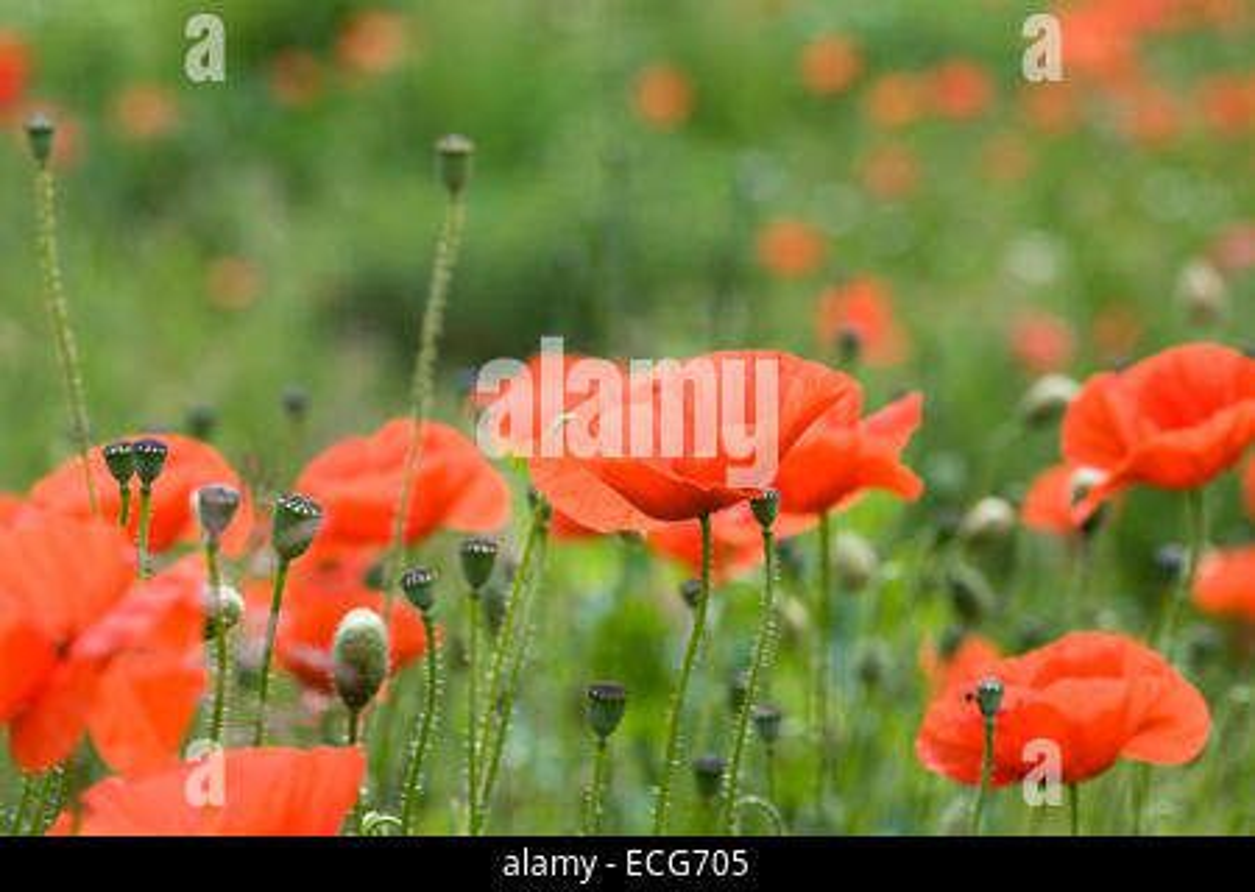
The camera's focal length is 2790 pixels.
<question>Checking: how far is the red poppy flower @ <684, 439> from my camera right now, in m? Number only.</question>
<answer>0.544</answer>
<question>Tell me how far it is between the green stalk @ <62, 324> and the slender green stem @ <425, 386>. Report lengths in m. Number only.</question>
<answer>0.081</answer>
<question>is the poppy stem with bristle @ <684, 687> closer than 1 m to the camera
True or false?</question>
<answer>True</answer>
<question>How far is the slender green stem @ <425, 386> from me, looking through this camera, in m? Number only.</question>
<answer>0.622</answer>
<question>camera to the spot at <419, 441> distance pls
Report lengths in m. Number only.</question>
<answer>0.651</answer>
<question>how far apart the red poppy flower @ <684, 439> and the green poppy seed pod @ <358, 656>
Report lengths in m. Number only.</question>
<answer>0.079</answer>
<question>What is the depth value of the green poppy seed pod @ <358, 656>, in m? Number only.</question>
<answer>0.556</answer>
